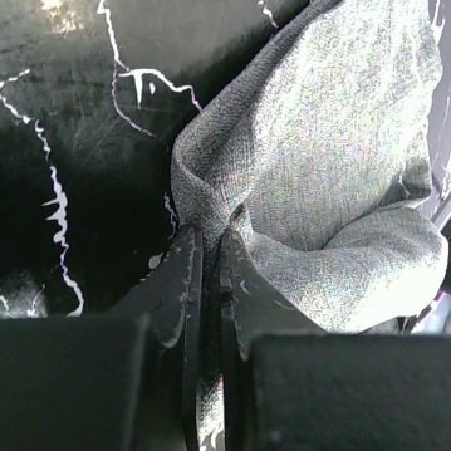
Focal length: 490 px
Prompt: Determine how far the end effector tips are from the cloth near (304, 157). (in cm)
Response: 7.2 centimeters

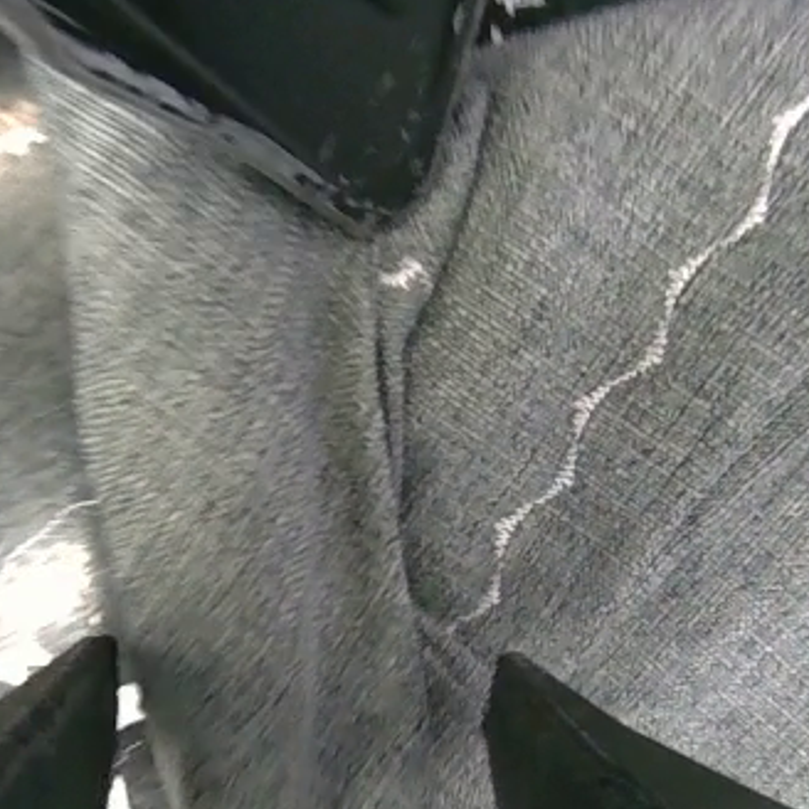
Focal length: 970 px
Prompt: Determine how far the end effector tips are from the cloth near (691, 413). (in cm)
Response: 7.7 centimeters

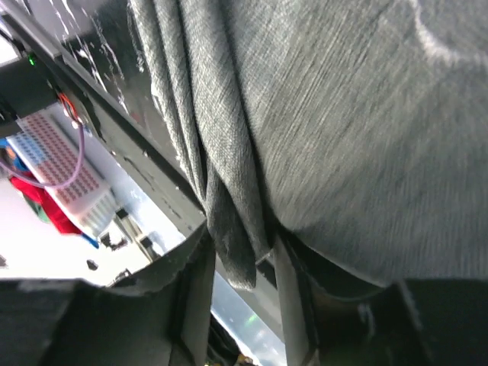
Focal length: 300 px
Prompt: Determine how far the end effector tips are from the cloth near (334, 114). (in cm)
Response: 8.3 centimeters

